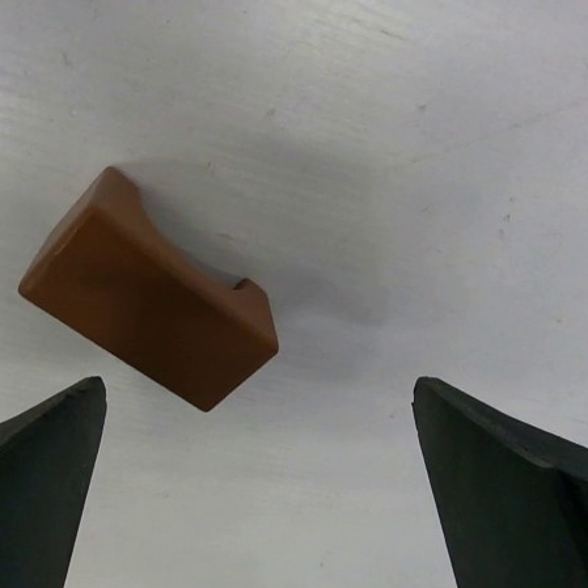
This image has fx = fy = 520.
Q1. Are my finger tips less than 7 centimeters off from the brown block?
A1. yes

